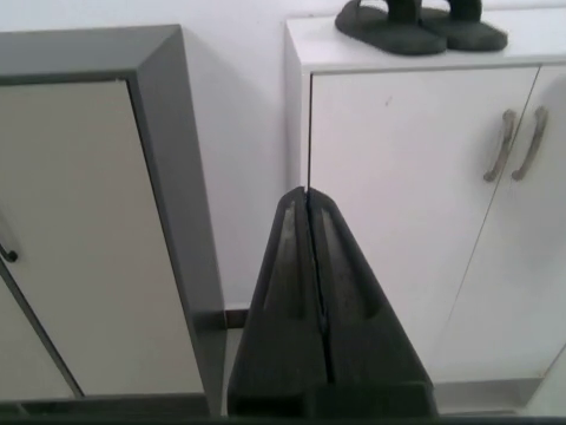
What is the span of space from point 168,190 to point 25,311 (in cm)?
37.2

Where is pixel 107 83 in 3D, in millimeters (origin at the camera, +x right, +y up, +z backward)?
(-202, 148, -436)

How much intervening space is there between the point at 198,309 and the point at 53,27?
0.586m

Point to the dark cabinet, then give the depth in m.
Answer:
(39,213), 0.540 m

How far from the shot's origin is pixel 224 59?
0.739m

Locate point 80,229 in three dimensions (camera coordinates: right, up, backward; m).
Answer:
(-0.301, -0.025, -0.561)

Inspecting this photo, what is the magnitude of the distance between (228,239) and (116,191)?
50.2cm

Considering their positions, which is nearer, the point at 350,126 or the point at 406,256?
the point at 350,126

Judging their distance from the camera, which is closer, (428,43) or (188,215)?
(428,43)

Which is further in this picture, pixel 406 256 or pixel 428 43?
pixel 406 256

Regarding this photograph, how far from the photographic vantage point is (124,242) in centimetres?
58.1

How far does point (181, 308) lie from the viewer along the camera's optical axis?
0.681m

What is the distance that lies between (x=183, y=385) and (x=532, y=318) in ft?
2.441

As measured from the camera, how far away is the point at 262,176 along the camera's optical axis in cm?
89.9

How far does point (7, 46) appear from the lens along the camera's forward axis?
56.9 cm

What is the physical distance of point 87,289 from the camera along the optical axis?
25.25 inches

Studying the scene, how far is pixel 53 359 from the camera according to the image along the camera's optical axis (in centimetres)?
75.9

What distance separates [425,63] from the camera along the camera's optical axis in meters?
0.460
